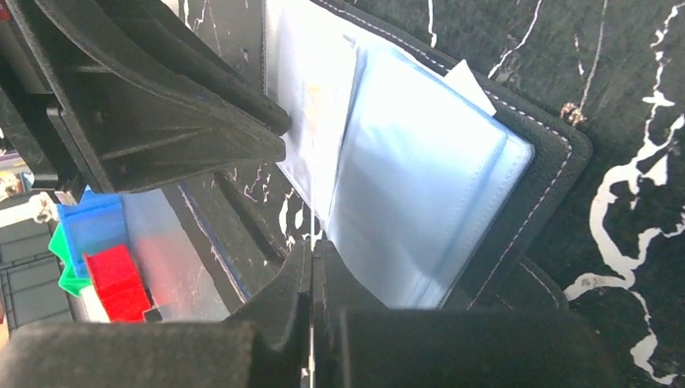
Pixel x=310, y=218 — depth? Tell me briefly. From the viewpoint of this photo, pixel x=310, y=218 is 23.2 centimeters away.
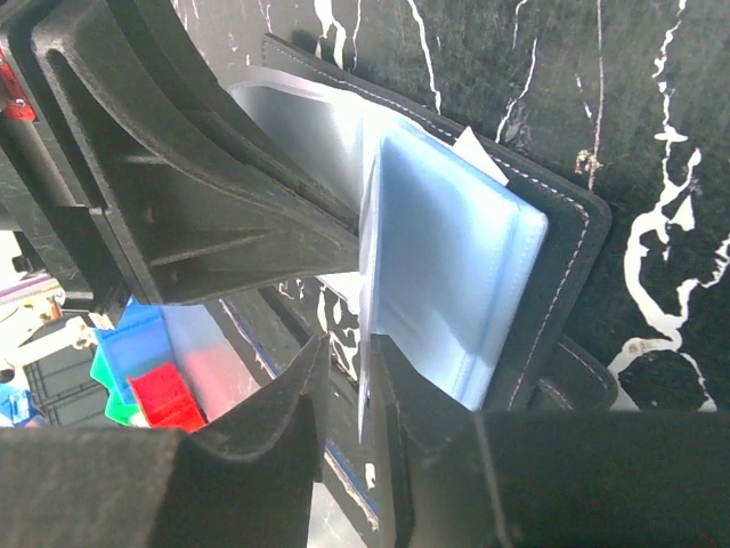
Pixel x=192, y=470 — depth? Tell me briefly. From the viewpoint of this photo, pixel x=192, y=470 is 3.4 centimeters away.
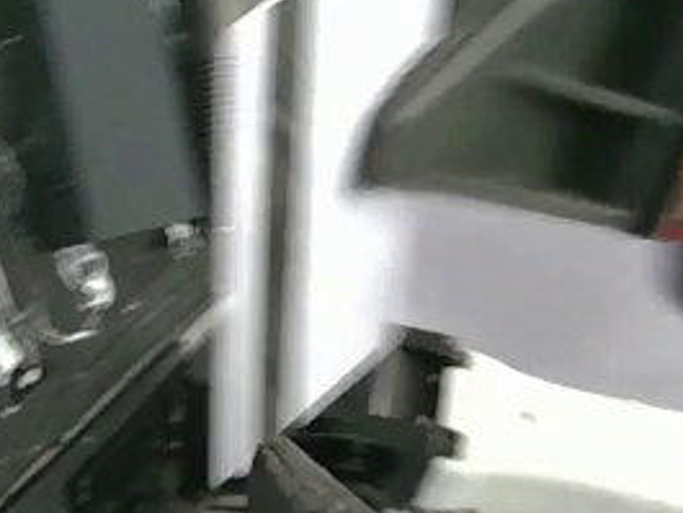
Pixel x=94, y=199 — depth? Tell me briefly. From the viewpoint of this photo, pixel x=94, y=199 is 51.1 centimeters away.
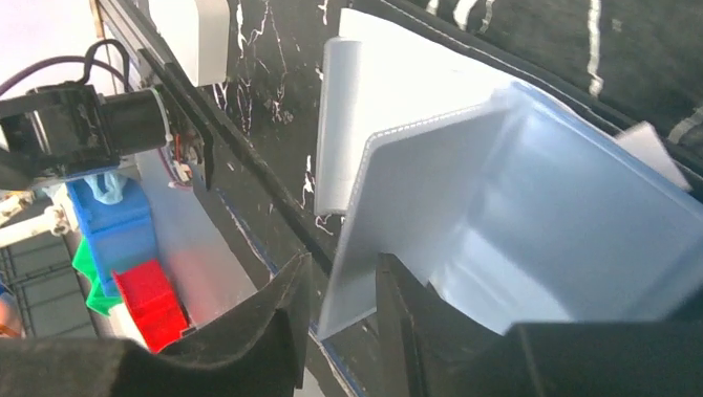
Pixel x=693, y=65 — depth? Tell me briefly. From the viewpoint of this photo, pixel x=693, y=65 is 10.6 centimeters away.
